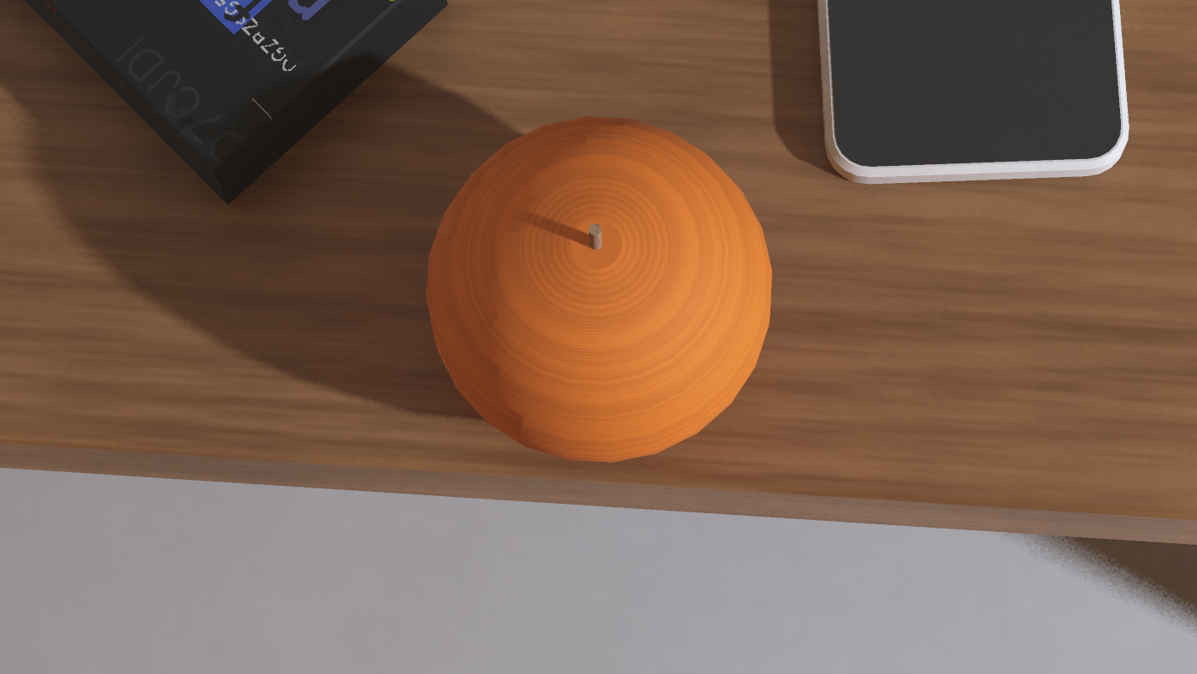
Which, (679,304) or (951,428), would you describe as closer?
(679,304)

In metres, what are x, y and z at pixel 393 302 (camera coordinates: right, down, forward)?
(-0.046, -0.008, 0.726)

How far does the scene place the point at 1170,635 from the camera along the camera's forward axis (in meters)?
1.410

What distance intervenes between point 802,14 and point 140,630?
29.54 inches

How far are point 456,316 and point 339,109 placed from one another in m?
0.089

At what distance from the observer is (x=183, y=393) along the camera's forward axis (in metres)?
0.722

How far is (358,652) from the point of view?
1416mm

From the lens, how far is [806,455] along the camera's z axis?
71.5cm

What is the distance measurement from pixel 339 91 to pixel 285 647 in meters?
0.715

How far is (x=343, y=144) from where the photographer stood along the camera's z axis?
2.415 feet

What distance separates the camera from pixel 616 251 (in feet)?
2.156

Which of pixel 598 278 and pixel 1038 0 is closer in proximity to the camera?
pixel 598 278

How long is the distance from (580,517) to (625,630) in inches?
2.16

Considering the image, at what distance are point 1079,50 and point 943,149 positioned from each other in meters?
0.039

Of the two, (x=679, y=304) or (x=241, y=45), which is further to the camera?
(x=241, y=45)

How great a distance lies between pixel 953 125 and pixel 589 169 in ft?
0.337

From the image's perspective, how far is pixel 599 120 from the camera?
683mm

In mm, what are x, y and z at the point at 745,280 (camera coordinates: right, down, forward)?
(31, -12, 670)

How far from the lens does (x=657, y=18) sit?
74.2cm

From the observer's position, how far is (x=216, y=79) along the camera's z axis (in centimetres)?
71.3

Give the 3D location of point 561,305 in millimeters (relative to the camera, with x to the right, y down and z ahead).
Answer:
(-8, -6, 656)
